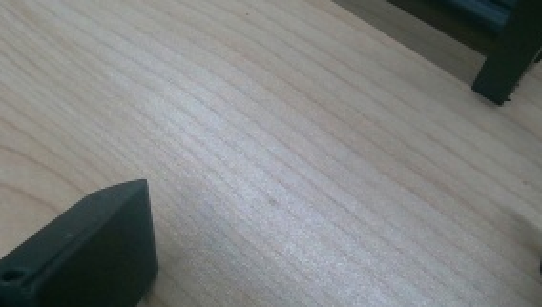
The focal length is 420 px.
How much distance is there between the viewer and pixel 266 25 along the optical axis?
0.539 ft

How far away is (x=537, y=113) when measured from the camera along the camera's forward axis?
0.139 metres

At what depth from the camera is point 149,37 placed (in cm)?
16.5

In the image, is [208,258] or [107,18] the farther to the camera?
[107,18]

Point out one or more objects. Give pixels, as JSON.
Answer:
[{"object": "black rack leg", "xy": [523, 25]}]

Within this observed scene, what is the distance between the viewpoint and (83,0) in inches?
6.97

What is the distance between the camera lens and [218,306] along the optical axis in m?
0.115

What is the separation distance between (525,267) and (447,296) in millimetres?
26

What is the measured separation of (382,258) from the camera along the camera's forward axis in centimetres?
11.8

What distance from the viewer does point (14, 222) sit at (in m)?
0.134

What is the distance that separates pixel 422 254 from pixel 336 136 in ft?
0.155

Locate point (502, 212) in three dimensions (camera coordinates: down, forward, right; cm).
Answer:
(1.8, 12.1, 7.2)

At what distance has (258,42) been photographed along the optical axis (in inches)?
6.31

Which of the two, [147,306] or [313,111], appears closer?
[147,306]

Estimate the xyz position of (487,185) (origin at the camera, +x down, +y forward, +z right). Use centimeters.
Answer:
(1.0, 12.5, 6.9)

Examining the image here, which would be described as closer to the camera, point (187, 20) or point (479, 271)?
point (479, 271)

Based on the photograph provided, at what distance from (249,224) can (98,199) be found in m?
0.054

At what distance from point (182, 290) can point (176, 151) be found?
0.151ft
